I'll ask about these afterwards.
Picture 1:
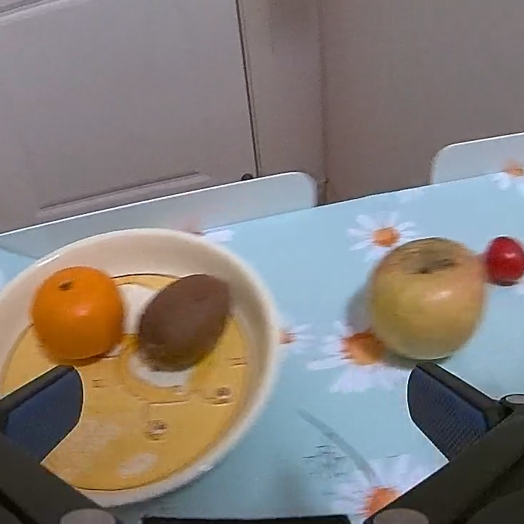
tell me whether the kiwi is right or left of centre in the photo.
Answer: left
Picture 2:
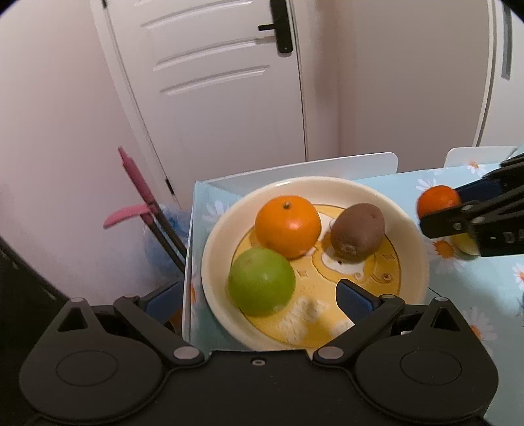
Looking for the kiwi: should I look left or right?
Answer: right
